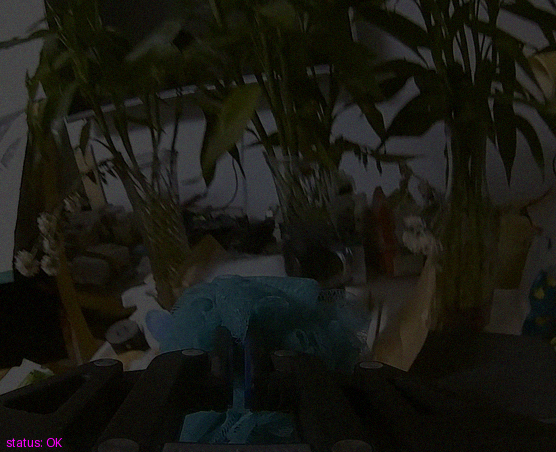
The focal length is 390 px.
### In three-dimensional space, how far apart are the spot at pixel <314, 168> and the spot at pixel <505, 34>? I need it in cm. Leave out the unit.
33.8

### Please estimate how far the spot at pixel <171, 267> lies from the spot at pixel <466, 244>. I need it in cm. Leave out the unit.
46.9

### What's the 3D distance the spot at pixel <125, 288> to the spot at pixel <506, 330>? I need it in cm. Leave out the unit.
89.2

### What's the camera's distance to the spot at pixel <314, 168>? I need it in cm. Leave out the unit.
48.5

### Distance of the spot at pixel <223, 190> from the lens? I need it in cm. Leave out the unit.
120.5

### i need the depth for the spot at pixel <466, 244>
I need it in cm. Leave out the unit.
50.3

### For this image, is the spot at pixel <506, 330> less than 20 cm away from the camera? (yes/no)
No.

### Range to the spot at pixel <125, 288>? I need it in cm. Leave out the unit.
99.4

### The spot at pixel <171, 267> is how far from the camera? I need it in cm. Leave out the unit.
65.9

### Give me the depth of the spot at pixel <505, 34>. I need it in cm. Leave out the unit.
43.9

